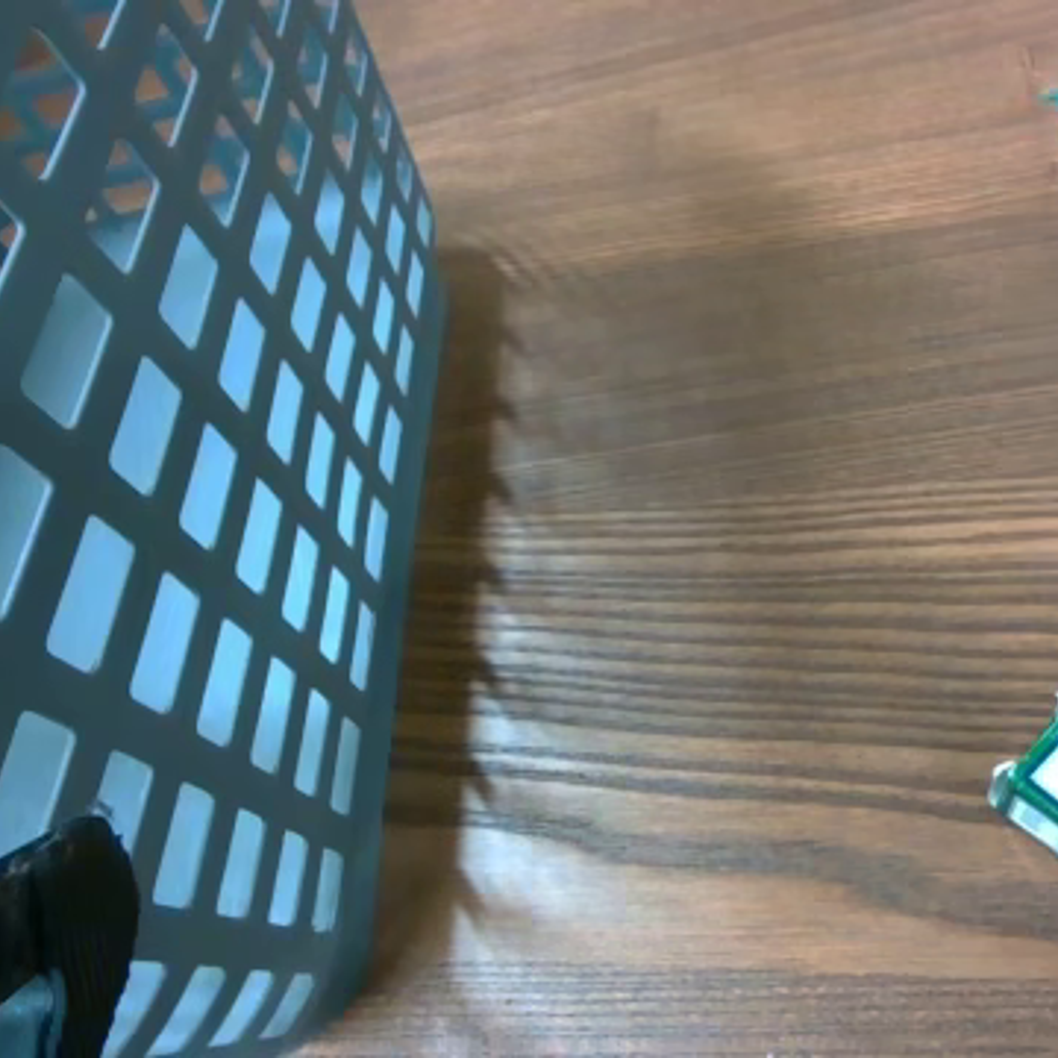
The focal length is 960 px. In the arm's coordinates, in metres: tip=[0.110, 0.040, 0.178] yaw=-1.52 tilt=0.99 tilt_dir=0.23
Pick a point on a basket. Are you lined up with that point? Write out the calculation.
Basket: at (160, 295)
Going straight down, the gripper lands at: (801, 993)
Gap right in the image ≈ -0.103 m
Gap up in the image ≈ 0.117 m
Image right, in the arm's axes = (cos(yaw), sin(yaw)) = (cos(-1.52), sin(-1.52)) = (0.051, -0.999)
Image up, in the arm's axes = (-sin(yaw), cos(yaw)) = (0.999, 0.051)
Move = gap right × image right + gap up × image up = -0.103 × (0.051, -0.999) + 0.117 × (0.999, 0.051) = (0.112, 0.109) m
New position = tip + move = (0.110, 0.040) + (0.112, 0.109) = (0.222, 0.149) m
Length of the move = √(0.112² + 0.109²) = 0.156 m
Lined up (within 0.02 m)? 0.156 ≥ 0.02, so no
